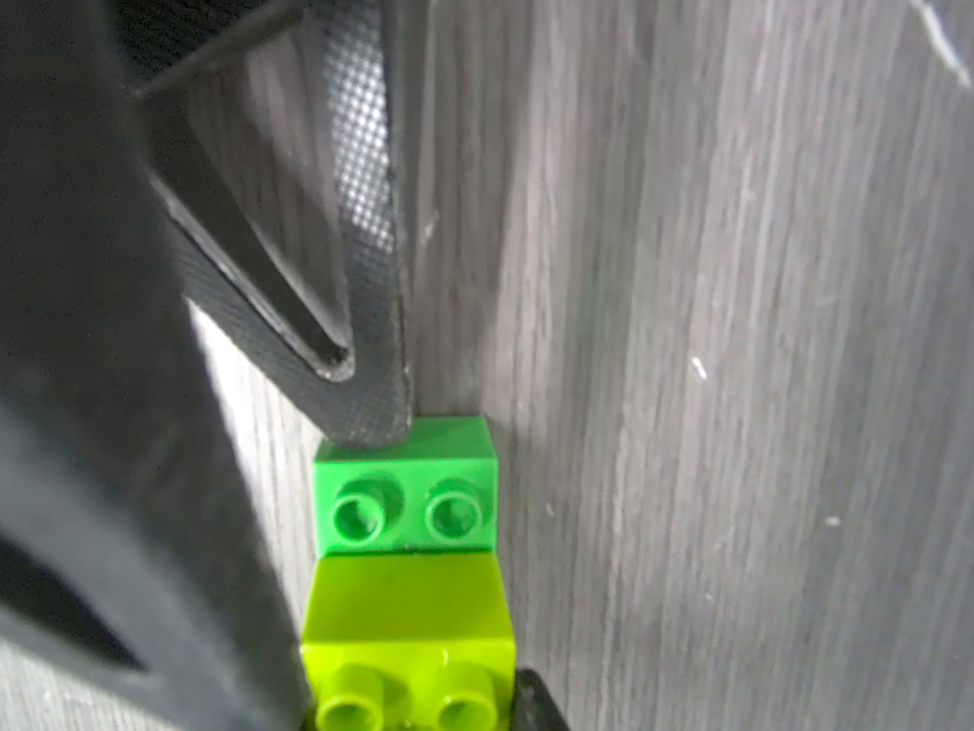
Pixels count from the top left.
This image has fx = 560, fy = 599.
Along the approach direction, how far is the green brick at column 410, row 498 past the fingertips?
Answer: 1.5 cm ahead.
